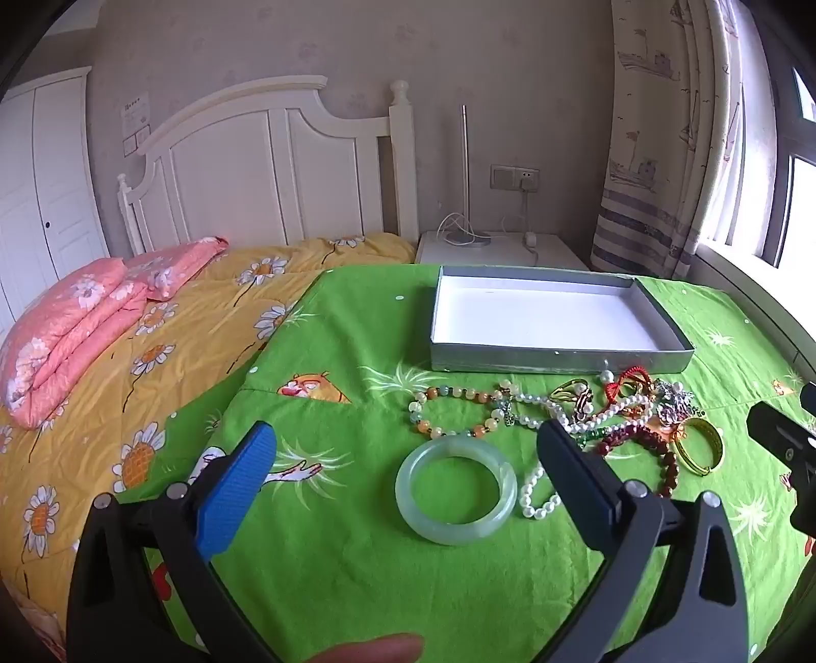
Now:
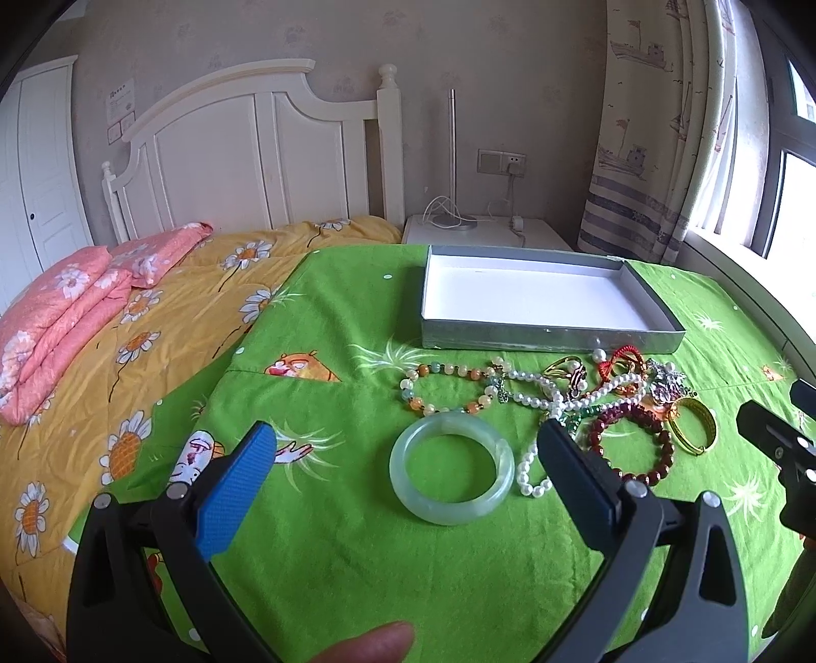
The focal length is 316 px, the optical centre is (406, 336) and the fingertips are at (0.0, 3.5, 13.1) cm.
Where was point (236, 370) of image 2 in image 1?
[249, 389]
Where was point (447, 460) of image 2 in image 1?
[452, 482]
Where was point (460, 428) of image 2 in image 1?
[466, 450]
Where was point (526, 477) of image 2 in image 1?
[528, 500]
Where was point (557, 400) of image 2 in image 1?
[562, 423]
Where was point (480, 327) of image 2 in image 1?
[489, 350]
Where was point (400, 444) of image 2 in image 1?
[406, 466]
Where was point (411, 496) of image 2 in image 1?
[416, 517]
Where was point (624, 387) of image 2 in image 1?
[631, 409]
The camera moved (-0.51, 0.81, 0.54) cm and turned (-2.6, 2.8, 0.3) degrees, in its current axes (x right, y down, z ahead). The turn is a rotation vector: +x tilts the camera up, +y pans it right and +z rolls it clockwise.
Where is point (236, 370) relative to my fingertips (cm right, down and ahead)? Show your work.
Same point in image 1: (249, 389)
Lens distortion: too large to triangulate
Depth by eye ≈ 27.3 cm
Right of the camera ≈ -16.6 cm
Down from the camera ≈ 3.3 cm
Offset = (right, down, depth) - fingertips = (-16.6, 3.3, 27.3) - (0.0, 3.5, 13.1) = (-16.6, -0.2, 14.2) cm
Between the fingers? no
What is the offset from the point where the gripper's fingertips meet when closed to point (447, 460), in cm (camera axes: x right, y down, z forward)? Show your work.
Same point in image 1: (452, 482)
Lens distortion: too large to triangulate
Depth by eye ≈ 19.9 cm
Right of the camera ≈ 2.7 cm
Down from the camera ≈ 8.3 cm
Offset = (right, down, depth) - fingertips = (2.7, 8.3, 19.9) - (0.0, 3.5, 13.1) = (2.7, 4.8, 6.8) cm
Between the fingers? no
